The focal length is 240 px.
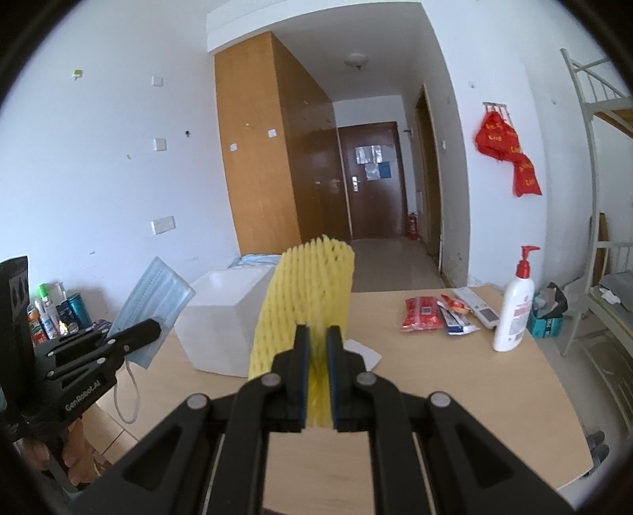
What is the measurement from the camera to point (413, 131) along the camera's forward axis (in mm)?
2893

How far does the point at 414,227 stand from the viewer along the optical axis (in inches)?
148.28

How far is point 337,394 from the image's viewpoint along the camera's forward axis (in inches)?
2.96

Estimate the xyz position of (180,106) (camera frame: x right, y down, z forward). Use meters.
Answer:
(-0.982, -1.166, 1.232)

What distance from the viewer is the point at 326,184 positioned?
275.1cm

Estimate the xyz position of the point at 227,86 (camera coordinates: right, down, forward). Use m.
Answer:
(-0.763, -1.554, 1.521)

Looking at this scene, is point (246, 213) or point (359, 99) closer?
point (246, 213)

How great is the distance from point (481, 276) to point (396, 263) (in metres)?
1.450

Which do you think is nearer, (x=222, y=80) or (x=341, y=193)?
(x=222, y=80)

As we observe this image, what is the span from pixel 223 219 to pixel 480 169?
1.954 meters

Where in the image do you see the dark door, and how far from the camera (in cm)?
[372,178], 383.6 cm

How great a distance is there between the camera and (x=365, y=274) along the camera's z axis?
9.051 ft

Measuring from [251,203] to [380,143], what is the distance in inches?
111.14

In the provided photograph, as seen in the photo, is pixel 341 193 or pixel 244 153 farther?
pixel 341 193

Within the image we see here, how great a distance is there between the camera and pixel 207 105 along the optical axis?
1509 millimetres

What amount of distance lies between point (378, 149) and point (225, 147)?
2789 mm

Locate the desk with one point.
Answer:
(456, 393)

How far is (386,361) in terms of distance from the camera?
40.4cm

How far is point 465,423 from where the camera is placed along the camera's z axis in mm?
52
